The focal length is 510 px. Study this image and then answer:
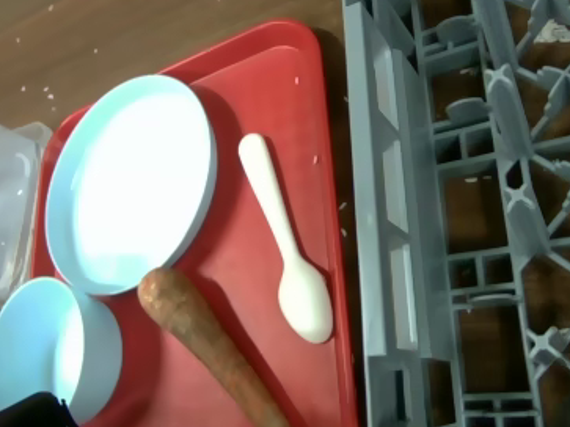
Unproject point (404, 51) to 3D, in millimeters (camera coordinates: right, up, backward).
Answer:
(68, 91, -287)

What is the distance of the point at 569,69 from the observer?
9.82 inches

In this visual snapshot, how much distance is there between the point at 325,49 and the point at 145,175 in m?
0.18

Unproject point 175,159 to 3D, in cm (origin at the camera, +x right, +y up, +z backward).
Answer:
(-8.7, 4.3, -41.1)

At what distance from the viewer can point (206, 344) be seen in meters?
0.32

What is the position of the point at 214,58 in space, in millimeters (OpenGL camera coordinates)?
(-55, 122, -411)

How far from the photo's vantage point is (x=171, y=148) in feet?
1.37

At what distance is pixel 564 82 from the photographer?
9.80 inches

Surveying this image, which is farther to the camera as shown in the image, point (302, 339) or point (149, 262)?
point (149, 262)

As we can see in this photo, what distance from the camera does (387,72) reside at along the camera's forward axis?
0.25 meters

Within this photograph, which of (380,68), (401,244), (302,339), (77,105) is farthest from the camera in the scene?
(77,105)

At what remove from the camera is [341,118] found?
0.34m

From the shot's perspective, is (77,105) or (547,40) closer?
(547,40)

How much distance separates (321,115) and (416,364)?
0.19 m

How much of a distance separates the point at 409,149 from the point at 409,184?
21 millimetres

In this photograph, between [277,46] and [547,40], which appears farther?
[277,46]

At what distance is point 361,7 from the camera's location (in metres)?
0.23

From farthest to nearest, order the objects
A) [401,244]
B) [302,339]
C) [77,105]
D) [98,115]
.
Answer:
1. [77,105]
2. [98,115]
3. [302,339]
4. [401,244]

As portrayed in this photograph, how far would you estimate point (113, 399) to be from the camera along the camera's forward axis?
38.0 centimetres

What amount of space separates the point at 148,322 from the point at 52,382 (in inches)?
4.36

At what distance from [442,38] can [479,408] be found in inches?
8.16

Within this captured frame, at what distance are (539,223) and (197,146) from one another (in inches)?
10.49

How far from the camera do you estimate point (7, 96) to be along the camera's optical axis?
59.4cm
